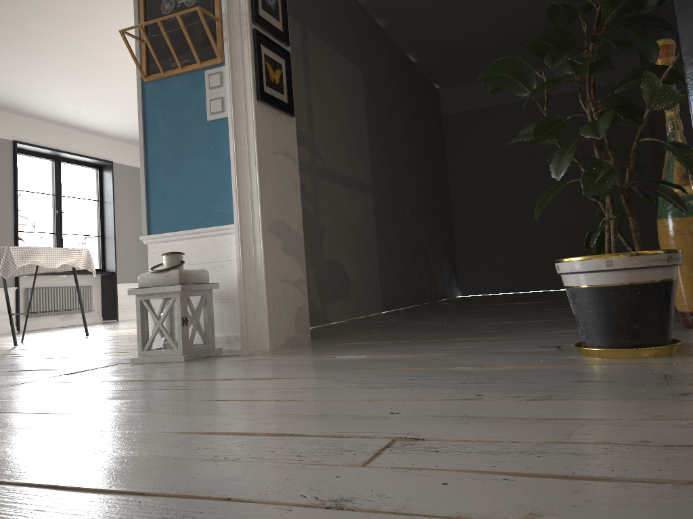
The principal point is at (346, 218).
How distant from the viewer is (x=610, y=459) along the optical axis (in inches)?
31.9

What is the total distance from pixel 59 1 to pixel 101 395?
4.74 meters

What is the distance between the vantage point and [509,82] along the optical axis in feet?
6.53

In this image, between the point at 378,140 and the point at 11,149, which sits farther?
the point at 11,149

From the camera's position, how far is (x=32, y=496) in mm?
852

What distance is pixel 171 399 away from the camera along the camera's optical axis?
159 cm

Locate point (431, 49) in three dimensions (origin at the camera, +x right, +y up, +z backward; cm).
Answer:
(102, 203, -717)

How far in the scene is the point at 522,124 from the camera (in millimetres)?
8258

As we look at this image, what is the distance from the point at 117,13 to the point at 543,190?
562 cm

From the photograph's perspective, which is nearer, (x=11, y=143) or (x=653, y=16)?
(x=653, y=16)

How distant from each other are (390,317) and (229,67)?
2430mm

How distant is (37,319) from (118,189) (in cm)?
247

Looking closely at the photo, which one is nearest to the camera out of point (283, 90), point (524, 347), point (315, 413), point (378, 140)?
point (315, 413)

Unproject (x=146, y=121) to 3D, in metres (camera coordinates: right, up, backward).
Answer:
(-1.04, 0.51, -3.12)

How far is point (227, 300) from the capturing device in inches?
112

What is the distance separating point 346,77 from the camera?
207 inches

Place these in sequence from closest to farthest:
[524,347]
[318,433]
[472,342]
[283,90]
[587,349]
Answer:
[318,433], [587,349], [524,347], [472,342], [283,90]

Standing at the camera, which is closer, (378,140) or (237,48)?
(237,48)

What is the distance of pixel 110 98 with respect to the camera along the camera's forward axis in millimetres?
7988

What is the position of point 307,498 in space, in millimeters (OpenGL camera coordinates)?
(-49, -353, -754)

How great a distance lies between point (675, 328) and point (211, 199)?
6.87ft

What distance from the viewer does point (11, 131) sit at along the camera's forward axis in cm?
827

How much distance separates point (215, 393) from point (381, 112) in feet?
15.6
